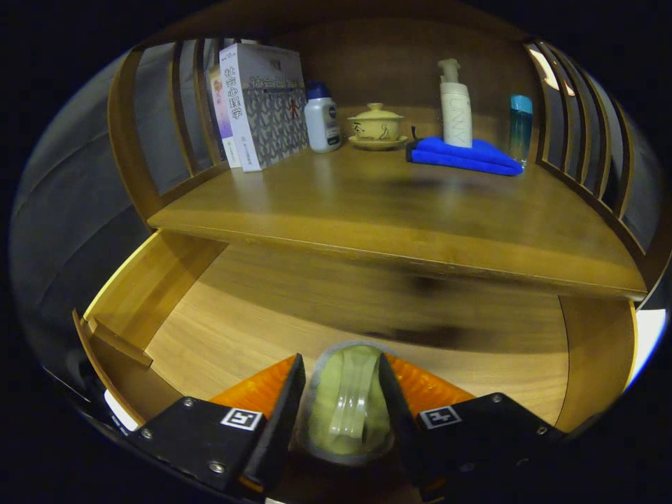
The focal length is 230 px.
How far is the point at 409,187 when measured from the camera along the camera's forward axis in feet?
0.618

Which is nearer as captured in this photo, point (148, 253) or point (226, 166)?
point (148, 253)

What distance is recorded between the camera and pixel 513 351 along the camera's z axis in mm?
155

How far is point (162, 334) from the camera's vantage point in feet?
0.744

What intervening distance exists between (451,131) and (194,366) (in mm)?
479

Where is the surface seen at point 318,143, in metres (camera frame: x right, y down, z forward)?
(-0.027, -0.184, 0.305)

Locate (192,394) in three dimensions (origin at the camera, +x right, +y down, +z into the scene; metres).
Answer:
(-0.152, 0.168, 0.158)

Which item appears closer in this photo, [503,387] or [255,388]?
[255,388]

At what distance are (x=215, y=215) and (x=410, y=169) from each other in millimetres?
206

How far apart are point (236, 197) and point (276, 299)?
141 millimetres

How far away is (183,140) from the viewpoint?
24.0cm

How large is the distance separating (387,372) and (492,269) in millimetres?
87

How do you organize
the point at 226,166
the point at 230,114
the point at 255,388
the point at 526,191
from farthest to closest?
the point at 226,166, the point at 230,114, the point at 526,191, the point at 255,388

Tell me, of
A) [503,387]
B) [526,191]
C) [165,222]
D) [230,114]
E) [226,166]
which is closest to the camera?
[503,387]

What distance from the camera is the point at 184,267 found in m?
0.276

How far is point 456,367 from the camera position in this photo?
160 mm

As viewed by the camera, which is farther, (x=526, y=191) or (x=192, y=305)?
(x=192, y=305)

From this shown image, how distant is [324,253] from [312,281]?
0.144m

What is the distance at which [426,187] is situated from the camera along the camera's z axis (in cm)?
18.8

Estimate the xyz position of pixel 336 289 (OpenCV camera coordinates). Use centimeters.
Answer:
(0.0, 4.9, 25.9)

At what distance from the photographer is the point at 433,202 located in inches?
6.41

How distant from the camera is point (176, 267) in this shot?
0.263 m

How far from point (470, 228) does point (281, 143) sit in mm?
297
